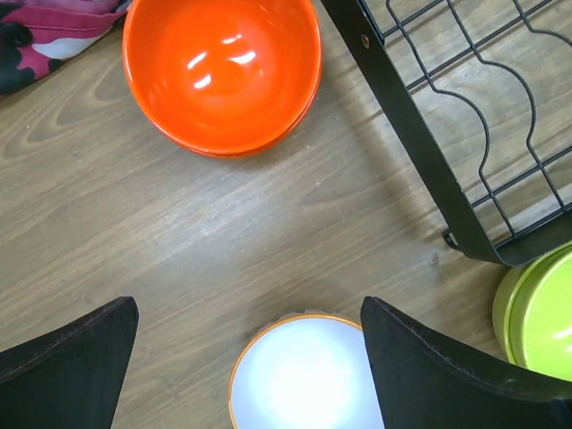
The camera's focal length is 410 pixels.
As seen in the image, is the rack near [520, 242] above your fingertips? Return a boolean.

True.

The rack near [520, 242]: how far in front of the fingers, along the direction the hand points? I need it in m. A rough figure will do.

About 0.09m.

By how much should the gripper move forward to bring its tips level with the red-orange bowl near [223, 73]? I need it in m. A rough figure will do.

About 0.17m.

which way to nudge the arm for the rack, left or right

Right.

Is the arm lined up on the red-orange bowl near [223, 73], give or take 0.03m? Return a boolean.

True

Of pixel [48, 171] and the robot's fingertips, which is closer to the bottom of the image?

The robot's fingertips.

